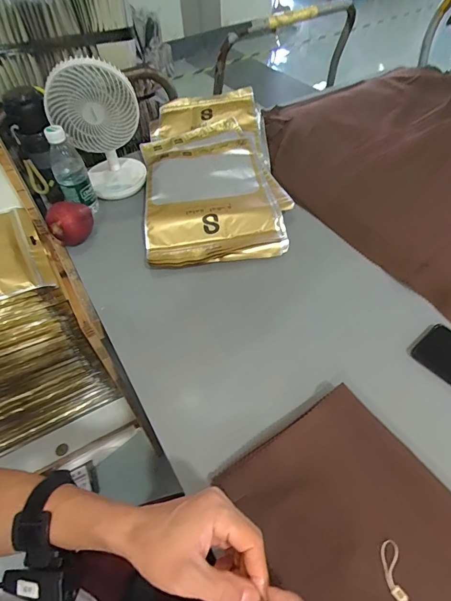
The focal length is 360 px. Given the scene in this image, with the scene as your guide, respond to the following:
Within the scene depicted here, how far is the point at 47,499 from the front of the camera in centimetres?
34.2

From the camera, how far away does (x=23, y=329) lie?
61.6 cm

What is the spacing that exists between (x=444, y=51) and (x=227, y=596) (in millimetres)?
1402

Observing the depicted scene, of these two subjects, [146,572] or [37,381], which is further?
[37,381]

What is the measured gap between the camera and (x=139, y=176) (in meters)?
0.786

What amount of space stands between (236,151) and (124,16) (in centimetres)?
45.2

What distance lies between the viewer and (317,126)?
86.9cm

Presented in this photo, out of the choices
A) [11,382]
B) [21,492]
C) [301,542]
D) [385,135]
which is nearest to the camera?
[21,492]

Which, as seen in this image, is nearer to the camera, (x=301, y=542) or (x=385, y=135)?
(x=301, y=542)

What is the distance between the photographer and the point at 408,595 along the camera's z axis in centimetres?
35.5

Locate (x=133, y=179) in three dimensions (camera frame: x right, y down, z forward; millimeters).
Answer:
(-199, -263, 791)

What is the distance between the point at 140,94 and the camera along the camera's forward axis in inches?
38.03

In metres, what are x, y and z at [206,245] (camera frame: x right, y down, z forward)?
(-0.035, -0.099, 0.660)

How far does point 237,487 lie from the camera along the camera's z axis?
1.386ft

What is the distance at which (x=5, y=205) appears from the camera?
675 millimetres

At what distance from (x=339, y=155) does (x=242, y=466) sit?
0.685 meters

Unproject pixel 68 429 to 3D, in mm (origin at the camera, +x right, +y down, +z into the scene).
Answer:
(-370, 303, 857)

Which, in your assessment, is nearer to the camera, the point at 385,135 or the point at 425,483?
the point at 425,483

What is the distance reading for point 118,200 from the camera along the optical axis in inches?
31.25

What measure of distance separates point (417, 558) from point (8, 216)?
80.0 cm

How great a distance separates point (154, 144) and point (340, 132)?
1.435ft

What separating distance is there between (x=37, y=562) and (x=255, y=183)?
2.342 ft

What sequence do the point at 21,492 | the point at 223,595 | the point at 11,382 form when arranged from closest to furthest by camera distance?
the point at 223,595, the point at 21,492, the point at 11,382
